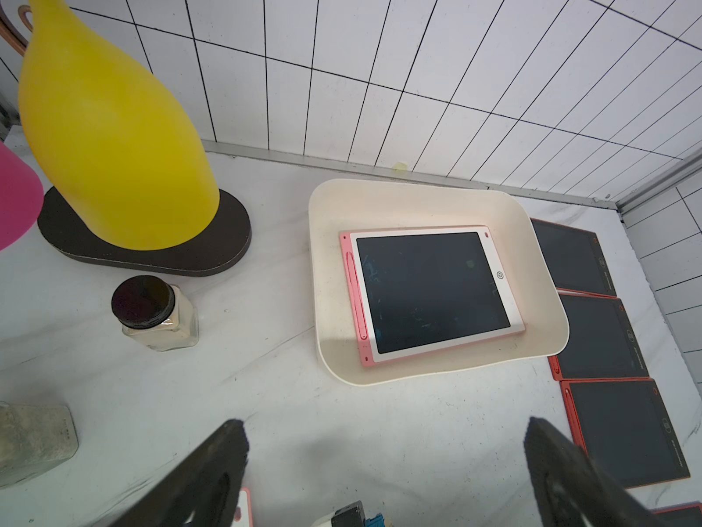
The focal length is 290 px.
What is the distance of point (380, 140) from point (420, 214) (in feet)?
0.449

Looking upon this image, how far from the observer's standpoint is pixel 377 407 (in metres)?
0.372

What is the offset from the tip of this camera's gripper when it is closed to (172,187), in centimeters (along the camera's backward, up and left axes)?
(-9.6, 9.4, 11.7)

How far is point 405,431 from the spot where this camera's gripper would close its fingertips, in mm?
317

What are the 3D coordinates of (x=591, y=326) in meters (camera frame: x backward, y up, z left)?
(-0.503, -0.108, -0.441)

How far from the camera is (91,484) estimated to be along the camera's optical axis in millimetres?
295

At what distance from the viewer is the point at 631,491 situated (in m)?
0.402

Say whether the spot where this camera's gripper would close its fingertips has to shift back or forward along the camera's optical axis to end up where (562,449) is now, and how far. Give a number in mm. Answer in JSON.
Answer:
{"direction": "back", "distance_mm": 22}

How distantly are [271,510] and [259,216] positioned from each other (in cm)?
33.0

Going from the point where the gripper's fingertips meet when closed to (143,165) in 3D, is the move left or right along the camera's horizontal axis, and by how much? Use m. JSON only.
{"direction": "left", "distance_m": 0.121}

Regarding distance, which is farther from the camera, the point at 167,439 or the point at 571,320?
the point at 571,320

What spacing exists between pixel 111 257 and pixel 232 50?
268 mm

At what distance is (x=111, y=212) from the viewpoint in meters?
0.184

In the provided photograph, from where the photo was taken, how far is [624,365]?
48.5 cm

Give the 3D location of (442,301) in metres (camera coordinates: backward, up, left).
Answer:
(-0.437, -0.054, -0.140)

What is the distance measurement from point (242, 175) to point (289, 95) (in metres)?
0.128

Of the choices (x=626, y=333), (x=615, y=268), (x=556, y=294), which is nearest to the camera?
(x=556, y=294)

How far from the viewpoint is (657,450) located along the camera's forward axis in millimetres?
434

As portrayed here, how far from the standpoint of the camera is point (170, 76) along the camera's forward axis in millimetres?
404

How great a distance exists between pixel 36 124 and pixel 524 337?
53.7cm

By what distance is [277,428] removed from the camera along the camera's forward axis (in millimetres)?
341

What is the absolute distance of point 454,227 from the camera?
502 mm

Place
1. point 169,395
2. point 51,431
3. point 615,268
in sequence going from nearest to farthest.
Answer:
point 51,431
point 169,395
point 615,268

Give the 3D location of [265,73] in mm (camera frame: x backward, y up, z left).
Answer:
(-402, 234, 110)

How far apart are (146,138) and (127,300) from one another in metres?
0.157

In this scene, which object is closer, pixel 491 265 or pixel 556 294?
pixel 556 294

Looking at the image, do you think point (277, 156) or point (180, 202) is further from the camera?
point (277, 156)
